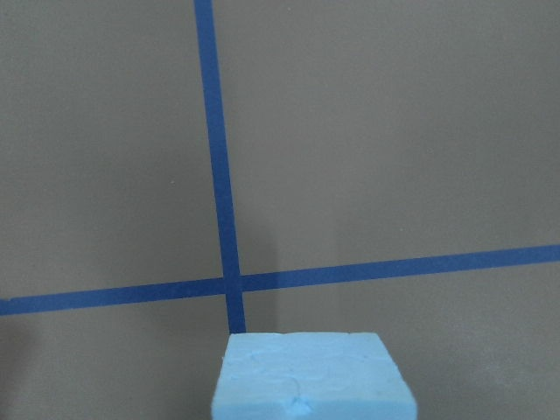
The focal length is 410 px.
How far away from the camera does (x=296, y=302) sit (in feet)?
0.796

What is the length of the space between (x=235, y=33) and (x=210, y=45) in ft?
0.053

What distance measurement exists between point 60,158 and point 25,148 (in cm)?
2.1

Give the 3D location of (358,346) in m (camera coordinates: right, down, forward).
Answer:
(0.028, 0.048, 0.144)

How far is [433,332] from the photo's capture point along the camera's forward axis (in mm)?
245

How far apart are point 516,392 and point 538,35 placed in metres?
0.214

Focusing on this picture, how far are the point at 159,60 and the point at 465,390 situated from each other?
0.268m

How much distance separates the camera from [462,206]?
240mm

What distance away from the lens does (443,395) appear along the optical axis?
248 mm

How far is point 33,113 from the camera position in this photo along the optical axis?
0.766ft

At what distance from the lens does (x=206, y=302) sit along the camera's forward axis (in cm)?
24.2

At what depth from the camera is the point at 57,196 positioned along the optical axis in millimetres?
237

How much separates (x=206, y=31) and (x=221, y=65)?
0.069 feet

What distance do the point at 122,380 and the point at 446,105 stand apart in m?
0.252

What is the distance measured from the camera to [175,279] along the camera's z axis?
241mm

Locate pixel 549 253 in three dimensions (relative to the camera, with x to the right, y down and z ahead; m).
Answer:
(0.161, 0.025, 0.243)

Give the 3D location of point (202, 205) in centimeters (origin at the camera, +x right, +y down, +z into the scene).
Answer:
(-4.5, -0.4, 23.8)

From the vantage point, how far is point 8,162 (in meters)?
0.235
